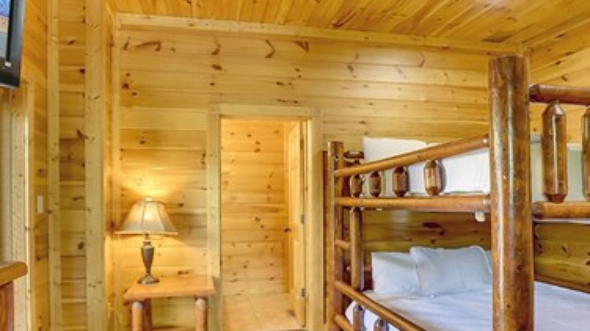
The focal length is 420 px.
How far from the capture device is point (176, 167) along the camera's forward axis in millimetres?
3235

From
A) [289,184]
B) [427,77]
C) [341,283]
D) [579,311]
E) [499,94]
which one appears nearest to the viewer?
[499,94]

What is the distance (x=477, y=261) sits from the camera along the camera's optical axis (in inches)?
124

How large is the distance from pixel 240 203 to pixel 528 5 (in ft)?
11.4

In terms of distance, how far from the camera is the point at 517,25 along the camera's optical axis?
134 inches

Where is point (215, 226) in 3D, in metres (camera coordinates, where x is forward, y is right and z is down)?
(3.22, -0.60, 0.48)

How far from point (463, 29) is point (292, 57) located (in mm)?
1411

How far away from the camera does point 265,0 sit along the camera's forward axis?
2.97 meters

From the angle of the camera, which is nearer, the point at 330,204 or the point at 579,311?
the point at 579,311

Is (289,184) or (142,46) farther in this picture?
(289,184)

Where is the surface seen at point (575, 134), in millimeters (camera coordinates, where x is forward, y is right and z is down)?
(3389, 2263, -246)

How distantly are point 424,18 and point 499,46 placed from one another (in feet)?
3.20

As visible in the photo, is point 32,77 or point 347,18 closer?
point 32,77

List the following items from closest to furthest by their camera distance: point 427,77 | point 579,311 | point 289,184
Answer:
point 579,311 < point 427,77 < point 289,184

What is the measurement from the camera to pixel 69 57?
9.03 ft

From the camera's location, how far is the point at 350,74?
3522 millimetres

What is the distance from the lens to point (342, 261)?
10.6 ft

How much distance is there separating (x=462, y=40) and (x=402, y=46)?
0.55 meters

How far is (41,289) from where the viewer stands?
2502 millimetres

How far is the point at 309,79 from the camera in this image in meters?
3.46

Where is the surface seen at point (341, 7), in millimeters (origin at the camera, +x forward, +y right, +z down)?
(3072, 333, -1118)

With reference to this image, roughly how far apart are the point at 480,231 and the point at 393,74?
5.09 ft

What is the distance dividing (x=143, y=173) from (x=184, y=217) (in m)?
0.45
